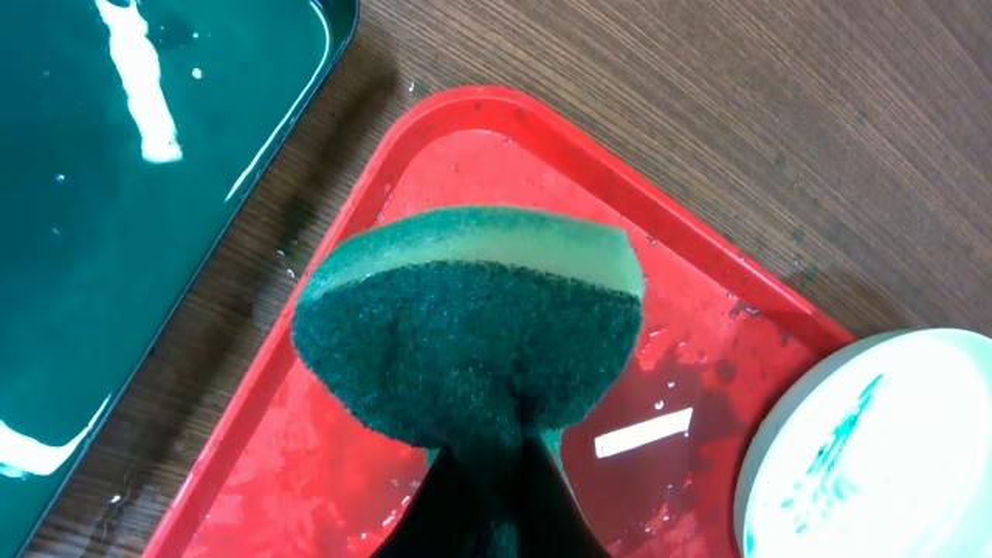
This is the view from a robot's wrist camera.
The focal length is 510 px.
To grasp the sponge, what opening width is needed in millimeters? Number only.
48
